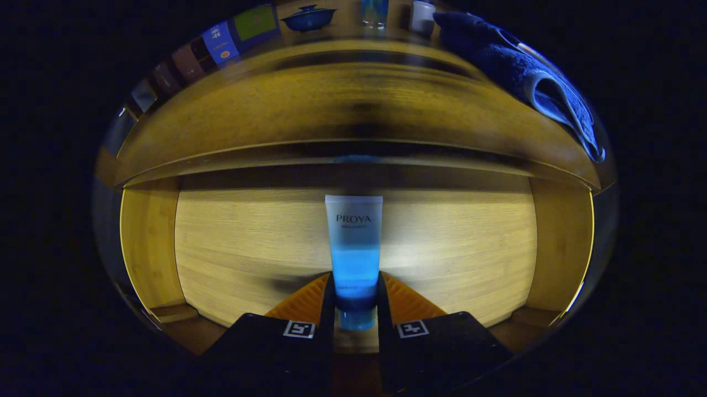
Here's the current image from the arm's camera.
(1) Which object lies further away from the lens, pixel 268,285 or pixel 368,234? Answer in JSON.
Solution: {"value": "pixel 268,285"}
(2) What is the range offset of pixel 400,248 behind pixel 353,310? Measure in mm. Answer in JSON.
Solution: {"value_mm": 36}
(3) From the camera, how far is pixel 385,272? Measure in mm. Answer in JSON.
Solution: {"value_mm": 152}
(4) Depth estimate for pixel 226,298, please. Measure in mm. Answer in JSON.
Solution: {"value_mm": 150}
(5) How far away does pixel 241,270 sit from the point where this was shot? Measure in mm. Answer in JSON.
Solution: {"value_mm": 154}
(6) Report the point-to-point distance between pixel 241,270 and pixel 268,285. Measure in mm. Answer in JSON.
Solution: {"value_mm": 37}
